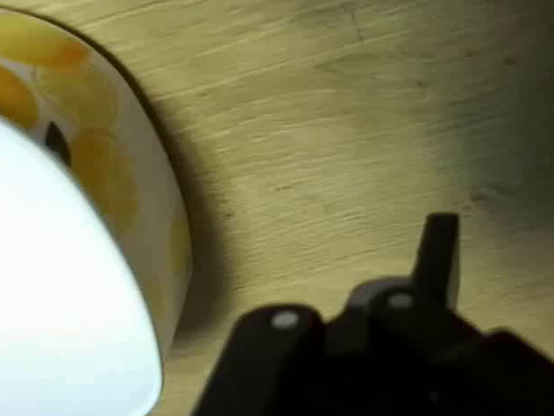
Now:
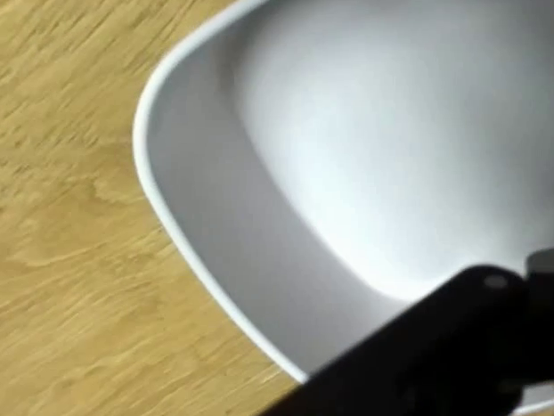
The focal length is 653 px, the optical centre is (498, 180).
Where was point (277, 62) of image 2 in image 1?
out of view
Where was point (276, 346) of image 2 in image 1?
out of view
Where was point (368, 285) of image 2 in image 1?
out of view
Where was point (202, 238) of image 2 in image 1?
out of view
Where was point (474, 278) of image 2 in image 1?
on the gripper
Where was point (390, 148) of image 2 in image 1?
out of view
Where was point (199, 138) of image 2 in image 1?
out of view
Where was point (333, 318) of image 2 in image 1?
out of view
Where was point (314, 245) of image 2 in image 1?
out of view
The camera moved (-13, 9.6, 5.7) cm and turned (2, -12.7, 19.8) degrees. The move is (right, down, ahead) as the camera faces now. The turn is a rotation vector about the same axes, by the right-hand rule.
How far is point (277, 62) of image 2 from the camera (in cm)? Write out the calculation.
Match in image 1: out of view, so can't triangulate
Depth by eye ≈ 23.1 cm
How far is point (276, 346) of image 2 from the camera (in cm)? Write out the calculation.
Match in image 1: out of view, so can't triangulate
Depth by eye ≈ 23.3 cm
